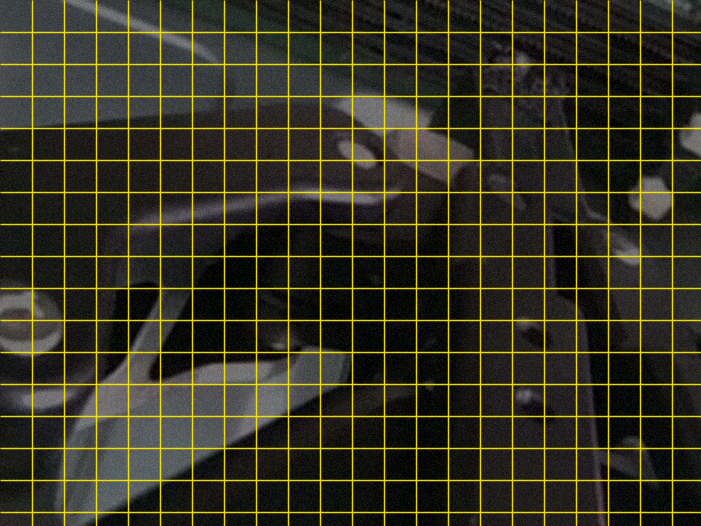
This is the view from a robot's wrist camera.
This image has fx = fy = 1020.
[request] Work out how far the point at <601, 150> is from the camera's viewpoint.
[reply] Approx. 8.9 inches
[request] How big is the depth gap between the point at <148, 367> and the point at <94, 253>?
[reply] Approx. 0.8 inches
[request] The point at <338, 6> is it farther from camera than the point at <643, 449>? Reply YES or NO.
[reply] YES
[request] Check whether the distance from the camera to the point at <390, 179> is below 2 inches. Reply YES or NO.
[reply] NO
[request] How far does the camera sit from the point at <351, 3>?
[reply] Approx. 8.2 inches
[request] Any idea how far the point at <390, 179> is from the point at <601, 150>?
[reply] Approx. 5.0 inches
